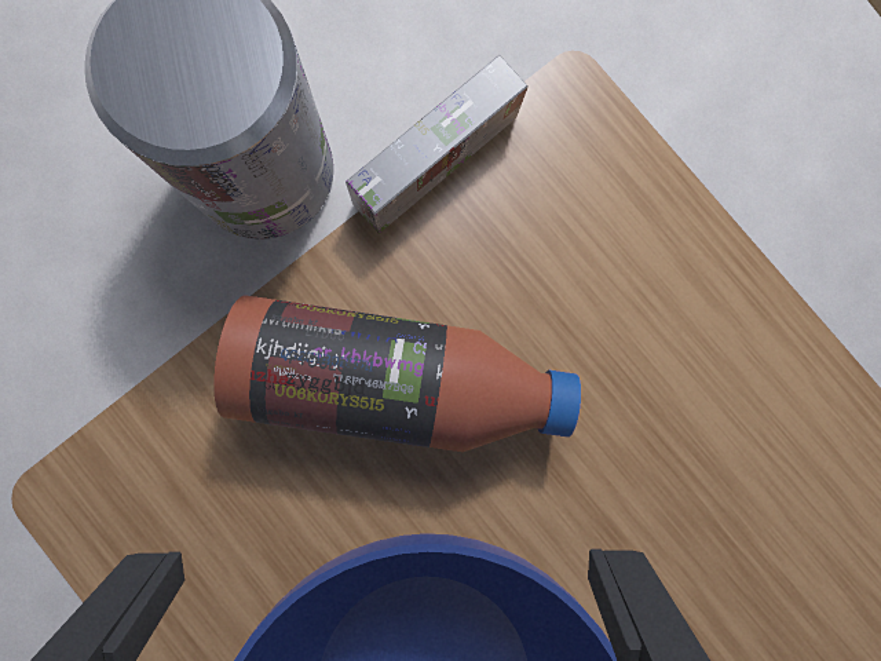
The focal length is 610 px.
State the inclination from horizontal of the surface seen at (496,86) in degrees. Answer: 0
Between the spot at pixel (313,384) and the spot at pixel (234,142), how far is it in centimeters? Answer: 10
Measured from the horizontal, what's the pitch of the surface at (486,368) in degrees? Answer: 33
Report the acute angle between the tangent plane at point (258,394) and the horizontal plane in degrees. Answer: 32
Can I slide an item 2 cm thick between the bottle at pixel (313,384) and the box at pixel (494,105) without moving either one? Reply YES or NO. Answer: YES
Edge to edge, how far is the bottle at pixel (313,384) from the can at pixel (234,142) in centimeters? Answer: 3
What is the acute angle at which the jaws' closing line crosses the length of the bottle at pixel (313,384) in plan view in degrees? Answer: 9
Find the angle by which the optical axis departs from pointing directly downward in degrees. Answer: 6
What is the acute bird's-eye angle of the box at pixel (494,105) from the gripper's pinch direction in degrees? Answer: 41
